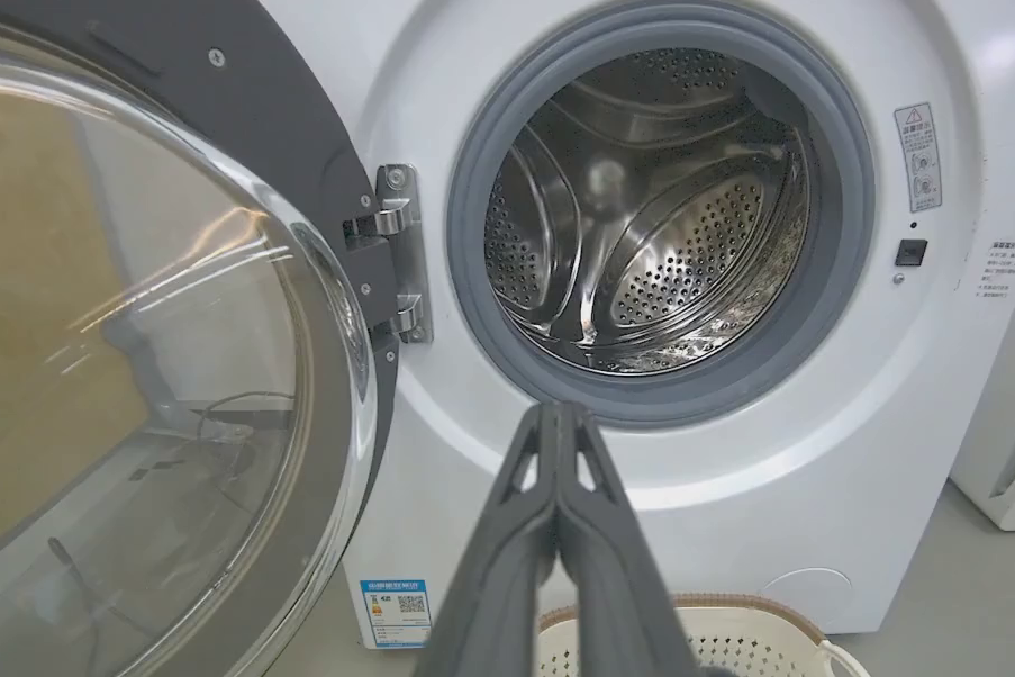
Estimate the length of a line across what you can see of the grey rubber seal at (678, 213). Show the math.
Physical span ≈ 33.3 cm
Endpoints: (449, 213), (873, 213)
Apparent span = 873 - 449 = 424 px
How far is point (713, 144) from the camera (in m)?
0.765
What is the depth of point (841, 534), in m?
0.564
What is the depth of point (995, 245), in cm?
42.1
